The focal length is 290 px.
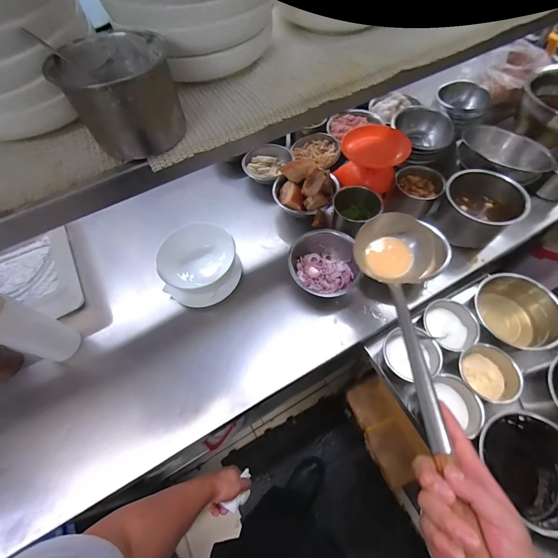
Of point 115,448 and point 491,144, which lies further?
point 491,144

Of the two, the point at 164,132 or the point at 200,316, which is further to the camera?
the point at 200,316

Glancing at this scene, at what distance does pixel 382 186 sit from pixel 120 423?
2.833 feet

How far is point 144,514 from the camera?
36.8cm

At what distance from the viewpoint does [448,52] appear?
0.448 meters

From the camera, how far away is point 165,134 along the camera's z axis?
33.0 cm

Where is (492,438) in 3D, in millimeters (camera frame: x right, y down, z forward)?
(508, 379, 679)

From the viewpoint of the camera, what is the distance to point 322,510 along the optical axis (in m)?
1.161

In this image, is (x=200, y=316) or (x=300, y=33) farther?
(x=200, y=316)

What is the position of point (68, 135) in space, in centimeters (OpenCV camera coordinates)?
(-27.5, -18.8, 37.3)

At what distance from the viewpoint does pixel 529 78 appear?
83.3 centimetres

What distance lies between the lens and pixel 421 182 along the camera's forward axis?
2.590ft

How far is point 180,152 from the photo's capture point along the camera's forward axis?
1.154ft

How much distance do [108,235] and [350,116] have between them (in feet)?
2.697

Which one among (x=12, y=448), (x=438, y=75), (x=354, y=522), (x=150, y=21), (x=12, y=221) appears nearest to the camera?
(x=12, y=221)

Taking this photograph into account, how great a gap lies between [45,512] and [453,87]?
1.432m

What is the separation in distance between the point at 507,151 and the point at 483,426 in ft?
2.397

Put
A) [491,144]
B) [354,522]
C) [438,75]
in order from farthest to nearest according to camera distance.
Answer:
[354,522] > [438,75] > [491,144]

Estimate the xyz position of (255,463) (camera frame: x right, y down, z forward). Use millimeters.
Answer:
(-102, 805, 1247)

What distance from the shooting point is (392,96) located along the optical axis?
93.6 cm

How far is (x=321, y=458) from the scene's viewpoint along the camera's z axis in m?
1.235

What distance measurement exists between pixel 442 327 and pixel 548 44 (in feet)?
3.696

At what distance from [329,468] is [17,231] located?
53.04 inches
